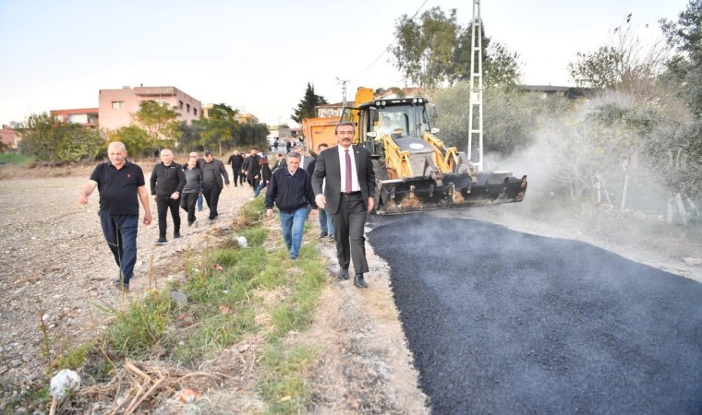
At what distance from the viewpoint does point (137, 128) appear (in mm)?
34156

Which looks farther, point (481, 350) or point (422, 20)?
point (422, 20)

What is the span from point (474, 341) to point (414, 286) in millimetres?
1341

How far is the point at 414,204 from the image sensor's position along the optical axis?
716cm

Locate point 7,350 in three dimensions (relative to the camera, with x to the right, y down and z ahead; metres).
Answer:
(-3.05, 1.28, 3.50)

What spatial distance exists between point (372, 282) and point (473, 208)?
5.40 metres

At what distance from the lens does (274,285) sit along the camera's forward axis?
4668 mm

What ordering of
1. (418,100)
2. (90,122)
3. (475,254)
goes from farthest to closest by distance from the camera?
1. (90,122)
2. (418,100)
3. (475,254)

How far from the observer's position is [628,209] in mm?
7500

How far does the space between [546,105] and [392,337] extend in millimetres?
12676

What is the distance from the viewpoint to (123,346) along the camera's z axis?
3.36 m

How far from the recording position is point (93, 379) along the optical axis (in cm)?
297

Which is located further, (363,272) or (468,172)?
(468,172)

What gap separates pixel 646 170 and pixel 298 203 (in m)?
6.57

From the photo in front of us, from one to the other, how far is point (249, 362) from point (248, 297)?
1314mm

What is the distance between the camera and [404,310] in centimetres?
388

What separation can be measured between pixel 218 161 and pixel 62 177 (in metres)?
24.4

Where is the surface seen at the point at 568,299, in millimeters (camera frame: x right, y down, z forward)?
(2204, 931, 3992)

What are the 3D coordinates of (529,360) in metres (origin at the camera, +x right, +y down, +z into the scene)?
(1.33, 1.14, 2.93)

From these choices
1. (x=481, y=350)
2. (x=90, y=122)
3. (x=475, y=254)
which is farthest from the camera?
(x=90, y=122)

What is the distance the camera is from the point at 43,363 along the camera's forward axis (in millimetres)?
3266

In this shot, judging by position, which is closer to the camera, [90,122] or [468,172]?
[468,172]

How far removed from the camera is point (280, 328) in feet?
11.6
